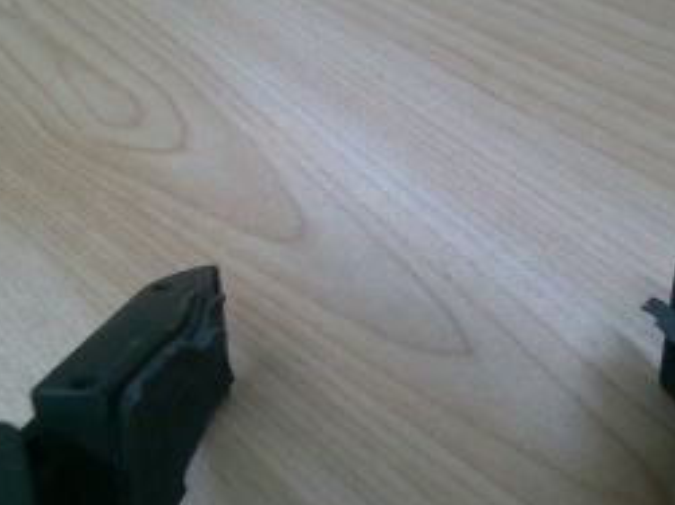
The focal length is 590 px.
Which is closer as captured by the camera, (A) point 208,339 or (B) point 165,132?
(A) point 208,339

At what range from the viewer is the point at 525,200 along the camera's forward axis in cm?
11.9

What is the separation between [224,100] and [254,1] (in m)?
0.04

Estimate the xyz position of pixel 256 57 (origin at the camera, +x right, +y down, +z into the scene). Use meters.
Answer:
(-0.019, -0.048, 0.146)

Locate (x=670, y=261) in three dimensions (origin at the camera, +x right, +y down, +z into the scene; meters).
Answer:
(0.066, 0.002, 0.109)

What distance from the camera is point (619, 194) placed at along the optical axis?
0.12 m

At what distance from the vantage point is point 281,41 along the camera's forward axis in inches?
5.82

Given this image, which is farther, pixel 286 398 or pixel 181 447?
pixel 286 398

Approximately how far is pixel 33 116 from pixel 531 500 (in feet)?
0.44

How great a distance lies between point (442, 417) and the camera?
98 millimetres

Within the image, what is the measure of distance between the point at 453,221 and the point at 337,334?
0.03 m

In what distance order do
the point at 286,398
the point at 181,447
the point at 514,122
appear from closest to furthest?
the point at 181,447 → the point at 286,398 → the point at 514,122

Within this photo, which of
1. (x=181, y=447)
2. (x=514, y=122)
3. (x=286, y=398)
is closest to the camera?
(x=181, y=447)

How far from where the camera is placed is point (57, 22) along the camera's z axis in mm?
157

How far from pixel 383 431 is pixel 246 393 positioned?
2.5 centimetres

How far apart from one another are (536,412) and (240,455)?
50mm

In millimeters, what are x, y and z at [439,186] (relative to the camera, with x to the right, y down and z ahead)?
(22, -14, 122)

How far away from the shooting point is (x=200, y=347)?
78mm

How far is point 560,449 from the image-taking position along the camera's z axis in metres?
0.09

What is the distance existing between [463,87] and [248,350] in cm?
7.8

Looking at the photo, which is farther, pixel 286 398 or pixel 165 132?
pixel 165 132

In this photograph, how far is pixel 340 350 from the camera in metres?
0.11

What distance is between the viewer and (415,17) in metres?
0.15
